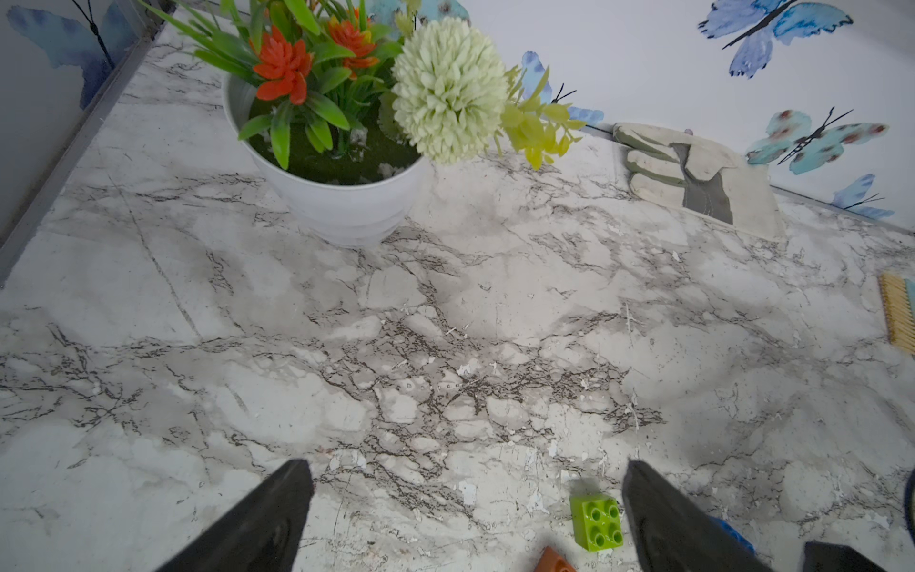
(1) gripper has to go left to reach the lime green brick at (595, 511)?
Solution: No.
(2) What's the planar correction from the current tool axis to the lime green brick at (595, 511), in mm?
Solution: You'd move 107 millimeters right and 174 millimeters down.
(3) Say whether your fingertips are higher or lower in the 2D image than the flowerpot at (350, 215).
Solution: The fingertips are lower in the 2D image.
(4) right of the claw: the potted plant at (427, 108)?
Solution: No.
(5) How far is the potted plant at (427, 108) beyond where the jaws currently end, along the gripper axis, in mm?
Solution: About 125 millimeters.
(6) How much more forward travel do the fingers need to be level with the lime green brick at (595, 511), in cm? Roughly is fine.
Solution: 9 centimeters forward.
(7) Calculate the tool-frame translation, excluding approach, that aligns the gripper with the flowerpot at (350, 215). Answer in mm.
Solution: It's 73 millimeters left and 34 millimeters up.
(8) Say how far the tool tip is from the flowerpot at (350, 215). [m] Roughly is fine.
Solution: Around 0.17 meters, I'd say.
